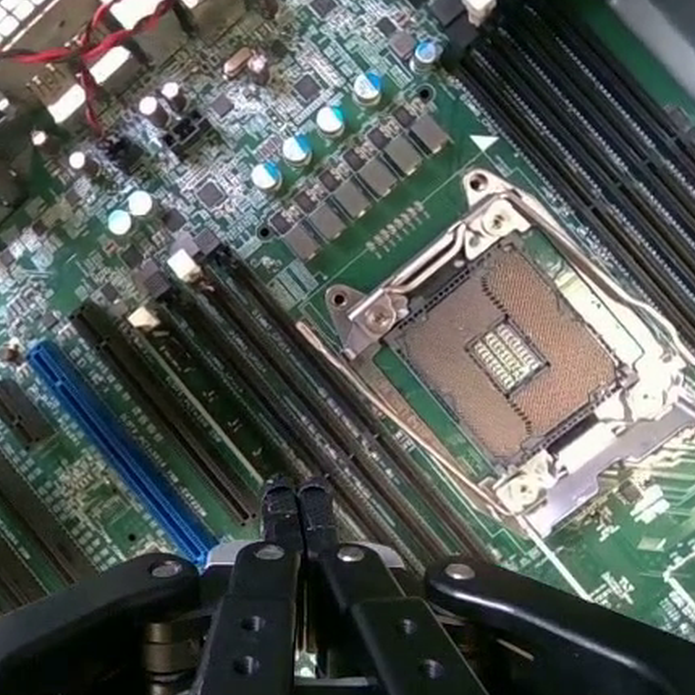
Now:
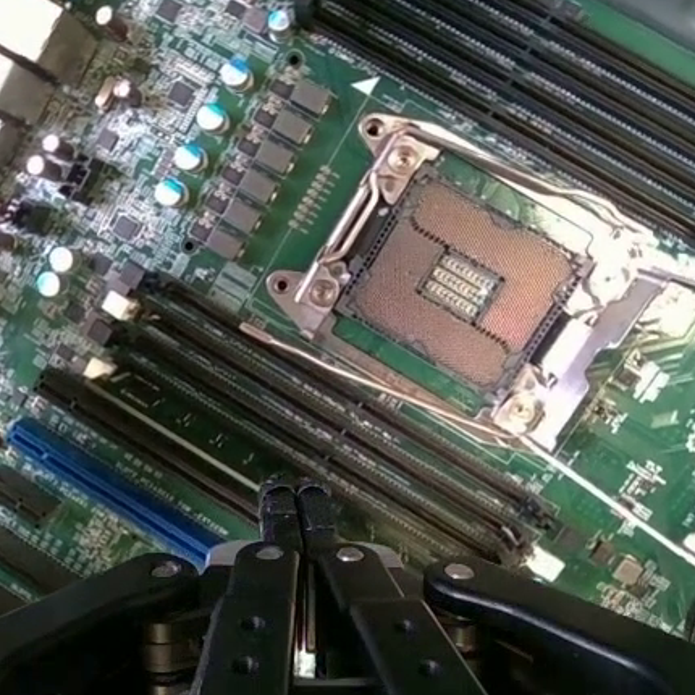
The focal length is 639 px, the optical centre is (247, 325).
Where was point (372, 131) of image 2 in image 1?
[474, 185]
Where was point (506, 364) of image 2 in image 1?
[525, 444]
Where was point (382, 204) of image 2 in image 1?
[461, 256]
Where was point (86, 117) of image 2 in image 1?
[209, 77]
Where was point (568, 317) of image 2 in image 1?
[596, 420]
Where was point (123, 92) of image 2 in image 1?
[257, 68]
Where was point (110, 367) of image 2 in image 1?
[154, 321]
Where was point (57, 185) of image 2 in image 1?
[159, 131]
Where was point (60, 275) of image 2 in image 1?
[133, 218]
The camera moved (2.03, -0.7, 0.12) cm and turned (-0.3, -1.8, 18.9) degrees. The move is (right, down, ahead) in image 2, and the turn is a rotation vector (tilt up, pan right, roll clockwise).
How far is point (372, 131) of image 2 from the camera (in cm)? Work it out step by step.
Match in image 1: (474, 185)
Lens distortion: small
With the camera's turn undone = (474, 185) rotated by (0.3, 1.8, -18.9) degrees = (438, 110)
Disparity in x = 438 - 372 = 66 px
Pixels from centre = 438 - 247 = 191 px
Depth = (focal length · move right - pixels from centre · move ahead) / disparity = (639 · 2.03 - 191 · 0.12) / 66 = (1297.17 - 22.92) / 66 = 1274.25 / 66 = 19.3 cm
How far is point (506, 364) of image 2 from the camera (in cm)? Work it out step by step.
Match in image 1: (525, 444)
Lens distortion: small
With the camera's turn undone = (525, 444) rotated by (0.3, 1.8, -18.9) degrees = (572, 341)
Disparity in x = 572 - 506 = 66 px
Pixels from centre = 572 - 247 = 325 px
Depth = (focal length · move right - pixels from centre · move ahead) / disparity = (639 · 2.03 - 325 · 0.12) / 66 = (1297.17 - 39) / 66 = 1258.17 / 66 = 19.1 cm
